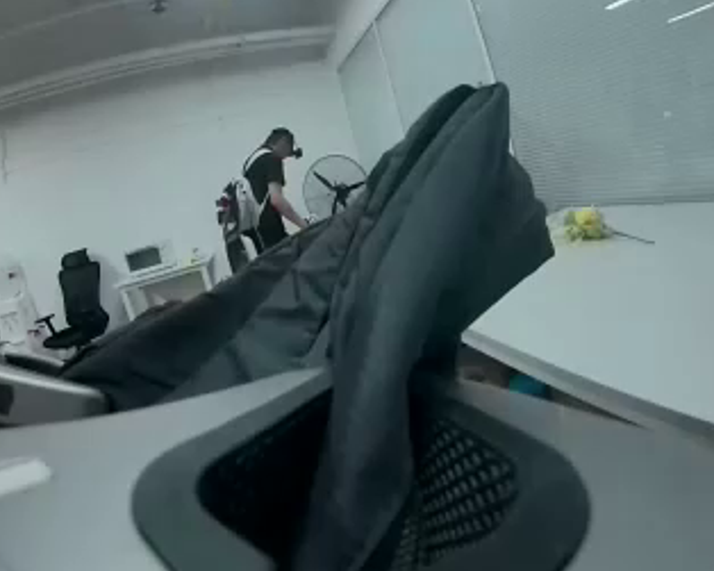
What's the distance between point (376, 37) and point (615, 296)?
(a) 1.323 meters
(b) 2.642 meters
(b)
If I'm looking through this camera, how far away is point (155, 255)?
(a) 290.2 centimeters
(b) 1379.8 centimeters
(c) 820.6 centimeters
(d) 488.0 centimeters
(a)
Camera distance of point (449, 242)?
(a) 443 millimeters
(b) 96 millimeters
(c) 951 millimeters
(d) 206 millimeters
(b)
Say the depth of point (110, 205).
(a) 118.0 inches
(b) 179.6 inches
(a)
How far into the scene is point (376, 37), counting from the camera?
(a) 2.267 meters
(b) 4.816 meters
(a)
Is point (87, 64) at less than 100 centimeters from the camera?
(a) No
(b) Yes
(a)
